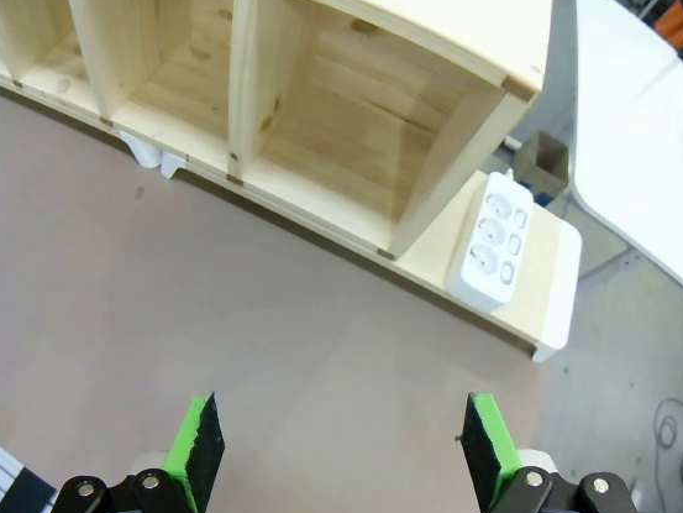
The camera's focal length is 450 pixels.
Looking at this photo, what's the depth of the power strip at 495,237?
roughly 50.8 cm

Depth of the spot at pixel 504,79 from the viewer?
roughly 25.5 cm

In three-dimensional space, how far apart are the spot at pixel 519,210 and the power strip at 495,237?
roughly 6.3 cm

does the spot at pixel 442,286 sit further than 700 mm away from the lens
nope

